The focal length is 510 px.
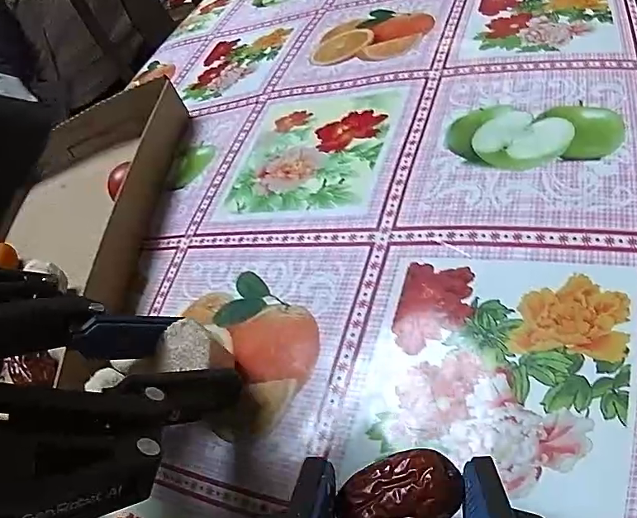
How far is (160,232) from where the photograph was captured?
0.306 metres

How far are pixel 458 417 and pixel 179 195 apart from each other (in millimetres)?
231

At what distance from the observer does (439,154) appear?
9.49 inches

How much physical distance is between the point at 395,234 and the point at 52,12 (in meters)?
1.287

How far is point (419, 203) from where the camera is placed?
0.227 metres

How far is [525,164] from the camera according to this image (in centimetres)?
21.4

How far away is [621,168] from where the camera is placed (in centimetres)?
19.1

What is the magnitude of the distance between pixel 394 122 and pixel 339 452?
0.178 metres

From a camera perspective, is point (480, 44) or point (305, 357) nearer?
point (305, 357)

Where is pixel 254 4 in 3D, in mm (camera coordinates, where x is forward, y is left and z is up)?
(481, 74, 265)

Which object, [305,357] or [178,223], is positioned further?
[178,223]

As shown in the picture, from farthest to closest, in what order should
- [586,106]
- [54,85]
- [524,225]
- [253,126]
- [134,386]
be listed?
[54,85] > [253,126] > [586,106] > [524,225] > [134,386]

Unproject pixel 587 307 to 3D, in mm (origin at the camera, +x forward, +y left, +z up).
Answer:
(164, -96, -15)

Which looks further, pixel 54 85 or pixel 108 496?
pixel 54 85

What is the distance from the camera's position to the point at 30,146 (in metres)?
0.087

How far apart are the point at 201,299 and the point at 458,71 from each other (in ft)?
0.630

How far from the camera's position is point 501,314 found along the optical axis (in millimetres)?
178

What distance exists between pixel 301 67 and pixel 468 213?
199mm

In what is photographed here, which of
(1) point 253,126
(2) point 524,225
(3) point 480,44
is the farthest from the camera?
(1) point 253,126

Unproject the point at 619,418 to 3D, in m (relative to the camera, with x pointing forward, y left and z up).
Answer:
(0.137, -0.096, -0.049)

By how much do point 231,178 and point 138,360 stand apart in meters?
0.131

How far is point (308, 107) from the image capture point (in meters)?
0.316

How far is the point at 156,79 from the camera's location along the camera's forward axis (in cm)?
35.5
